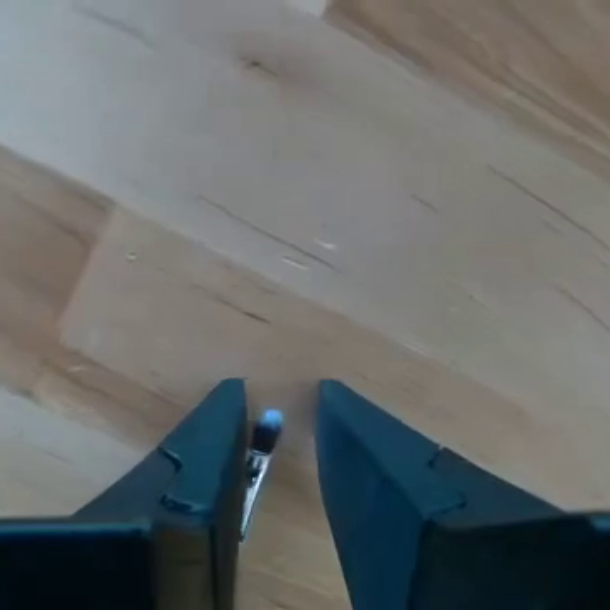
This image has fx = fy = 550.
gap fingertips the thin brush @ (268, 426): 21mm
